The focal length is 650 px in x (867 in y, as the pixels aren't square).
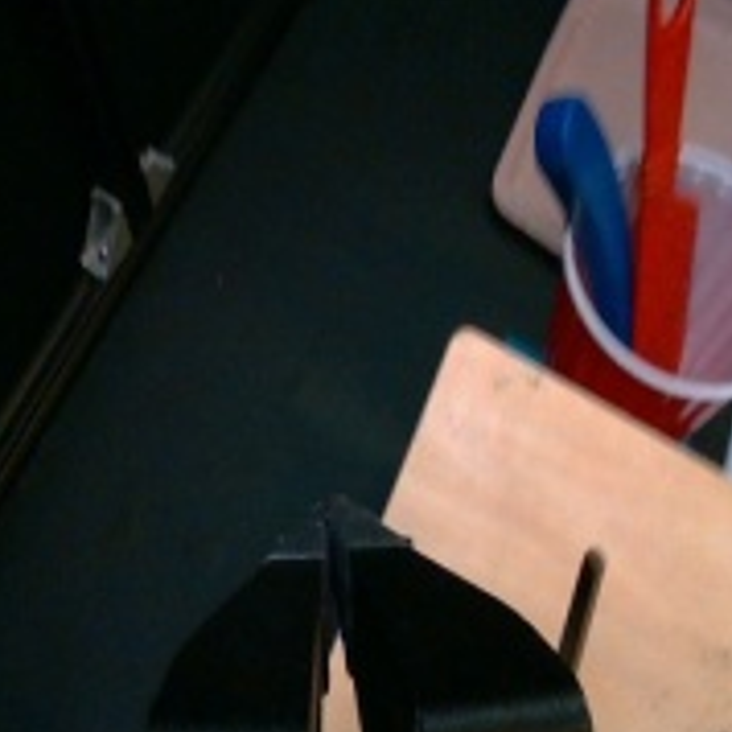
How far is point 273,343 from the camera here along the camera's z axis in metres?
0.42

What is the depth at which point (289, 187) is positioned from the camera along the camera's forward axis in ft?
1.54

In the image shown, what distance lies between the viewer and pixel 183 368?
1.343 ft

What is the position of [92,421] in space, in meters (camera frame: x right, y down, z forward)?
(-0.173, 0.026, 0.392)

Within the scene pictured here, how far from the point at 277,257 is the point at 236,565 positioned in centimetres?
16.6

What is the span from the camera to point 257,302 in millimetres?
431

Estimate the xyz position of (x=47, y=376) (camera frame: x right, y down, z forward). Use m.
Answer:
(-0.204, 0.005, 0.393)

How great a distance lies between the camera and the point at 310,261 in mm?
447

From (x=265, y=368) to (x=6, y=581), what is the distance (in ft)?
0.60

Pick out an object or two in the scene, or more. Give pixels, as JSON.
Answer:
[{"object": "wooden box", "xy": [623, 520]}]

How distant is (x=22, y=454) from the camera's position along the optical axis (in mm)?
379

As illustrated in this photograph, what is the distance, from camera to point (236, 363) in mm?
413

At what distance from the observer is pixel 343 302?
1.430ft
